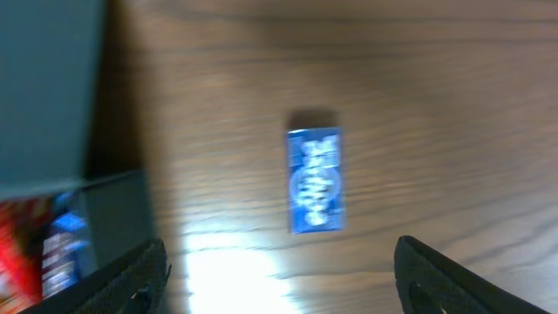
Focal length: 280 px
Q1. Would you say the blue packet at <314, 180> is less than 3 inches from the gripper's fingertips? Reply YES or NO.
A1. NO

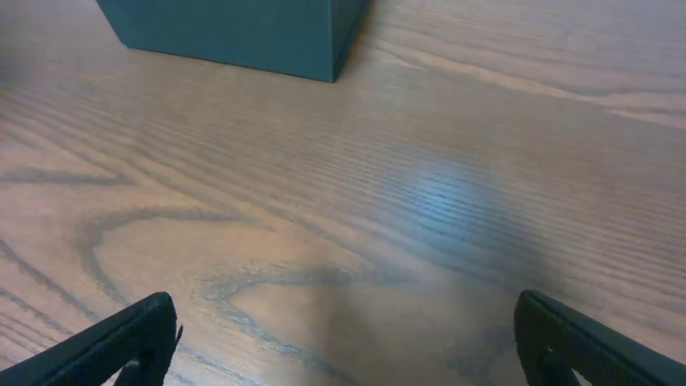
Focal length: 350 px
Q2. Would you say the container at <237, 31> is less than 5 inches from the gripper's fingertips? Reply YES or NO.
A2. NO

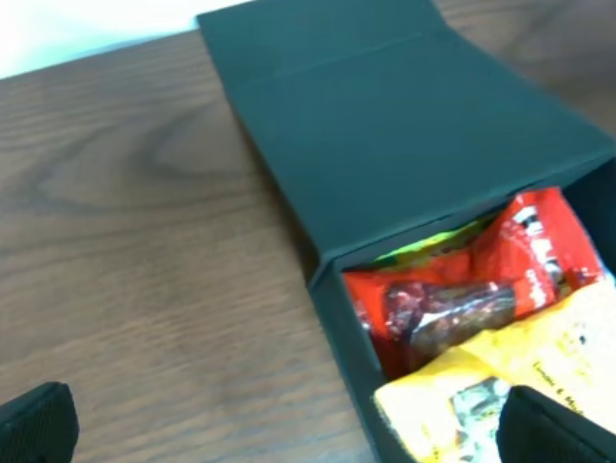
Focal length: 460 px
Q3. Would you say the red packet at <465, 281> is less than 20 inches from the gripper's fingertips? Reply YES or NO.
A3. YES

